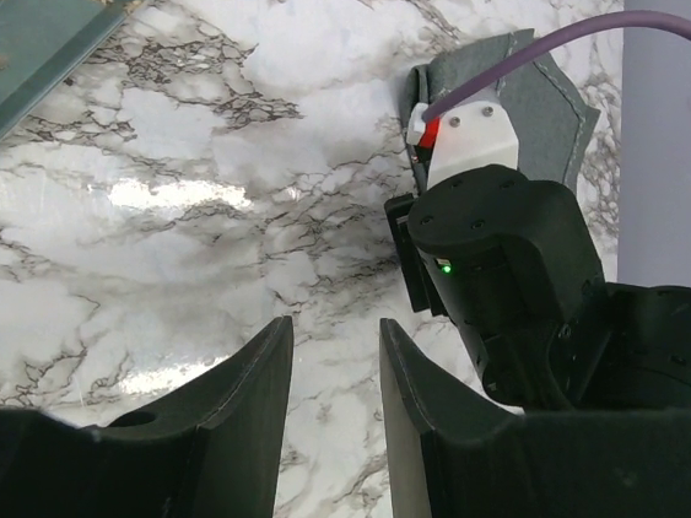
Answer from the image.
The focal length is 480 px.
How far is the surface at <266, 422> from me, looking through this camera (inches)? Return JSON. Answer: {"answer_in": 4.1}
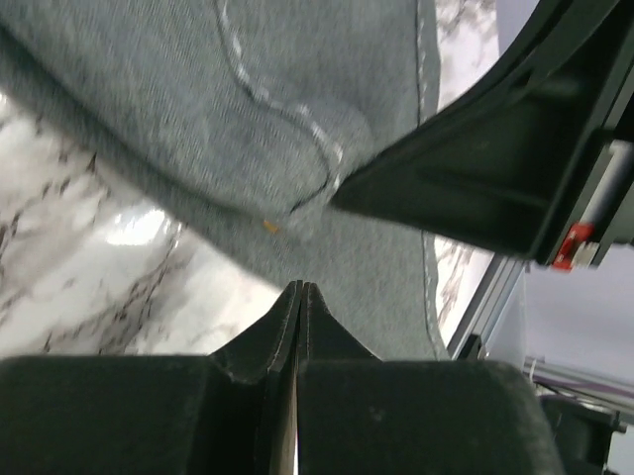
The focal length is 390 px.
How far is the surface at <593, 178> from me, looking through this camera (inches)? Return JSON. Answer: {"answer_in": 5.1}
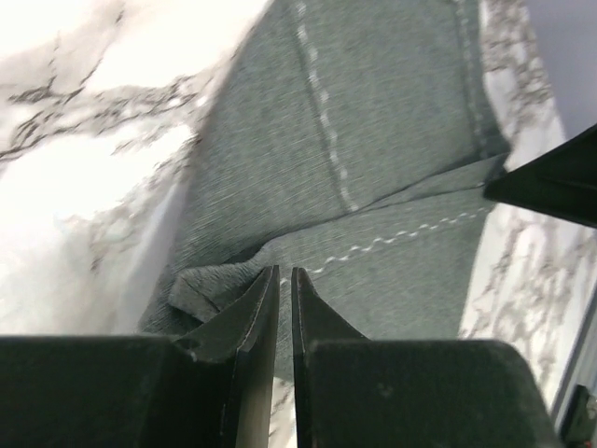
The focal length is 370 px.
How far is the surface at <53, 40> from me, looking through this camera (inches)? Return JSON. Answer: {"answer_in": 5.5}
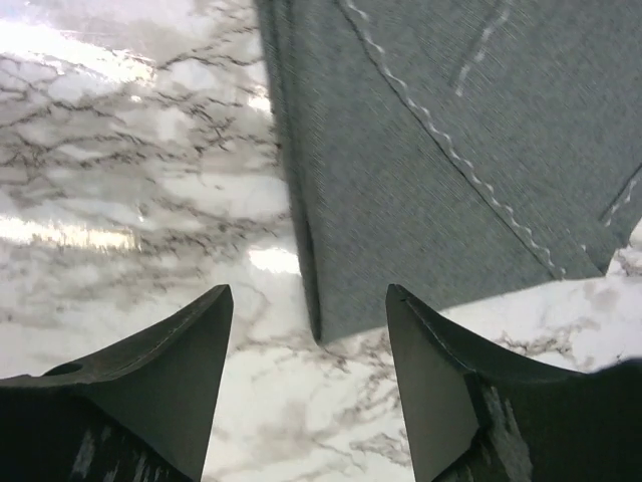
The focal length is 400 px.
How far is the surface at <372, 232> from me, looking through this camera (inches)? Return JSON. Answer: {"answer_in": 9.0}
